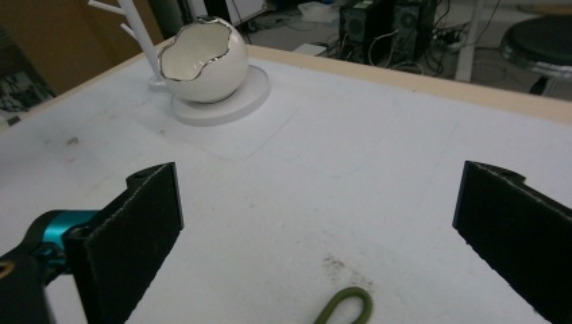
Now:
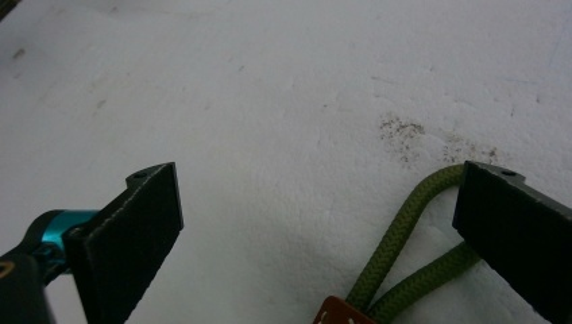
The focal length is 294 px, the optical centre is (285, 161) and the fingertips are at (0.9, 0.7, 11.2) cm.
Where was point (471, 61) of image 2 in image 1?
[369, 234]
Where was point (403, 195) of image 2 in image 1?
[329, 298]
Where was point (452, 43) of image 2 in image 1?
[362, 222]
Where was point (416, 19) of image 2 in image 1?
[348, 203]
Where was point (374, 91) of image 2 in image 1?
[323, 239]
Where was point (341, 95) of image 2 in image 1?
[307, 237]
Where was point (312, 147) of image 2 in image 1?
[288, 264]
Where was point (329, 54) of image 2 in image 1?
[303, 211]
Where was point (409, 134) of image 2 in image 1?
[337, 266]
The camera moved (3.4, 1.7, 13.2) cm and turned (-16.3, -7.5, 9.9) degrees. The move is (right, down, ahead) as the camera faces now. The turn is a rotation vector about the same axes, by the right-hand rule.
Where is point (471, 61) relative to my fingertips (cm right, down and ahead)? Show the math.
In image 1: (369, 234)
Lens distortion: small
With the camera's turn undone = (369, 234) rotated by (16.3, 7.5, -9.9) degrees = (415, 131)
Disparity in y = 131 - 61 = 70 px
Pixels from centre = 131 - 161 = -30 px
Depth = (focal length * move down - pixels from centre * move ahead) / disparity = (294 * 1.7 - (-30) * 13.2) / 70 = (499.8 - (-396)) / 70 = 895.8 / 70 = 12.8 cm
Right of the camera = (x - centre x) * depth / focal length = (471 - 285) * 12.8 / 294 = 8.1 cm
Down from the camera = (y - centre y) * depth / focal length = (61 - 161) * 12.8 / 294 = -4.4 cm
Offset = (right, down, depth) - fingertips = (8.1, -4.4, 12.8) - (0.9, 0.7, 11.2) = (7.2, -5.1, 1.6) cm
Between the fingers? no
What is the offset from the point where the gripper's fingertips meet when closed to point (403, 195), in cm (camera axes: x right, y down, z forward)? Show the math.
In image 1: (329, 298)
Lens distortion: small
With the camera's turn undone = (329, 298) rotated by (16.3, 7.5, -9.9) degrees = (379, 197)
Disparity in x = 379 - 403 = -24 px
Pixels from centre = 379 - 285 = 94 px
Depth = (focal length * move right - pixels from centre * move ahead) / disparity = (294 * 3.4 - 94 * 13.2) / (-24) = (999.6 - 1240.8) / (-24) = -241.2 / (-24) = 10.0 cm
Right of the camera = (x - centre x) * depth / focal length = (403 - 285) * 10.0 / 294 = 4.0 cm
Down from the camera = (y - centre y) * depth / focal length = (195 - 161) * 10.0 / 294 = 1.2 cm
Offset = (right, down, depth) - fingertips = (4.0, 1.2, 10.0) - (0.9, 0.7, 11.2) = (3.1, 0.5, -1.2) cm
Between the fingers? maybe
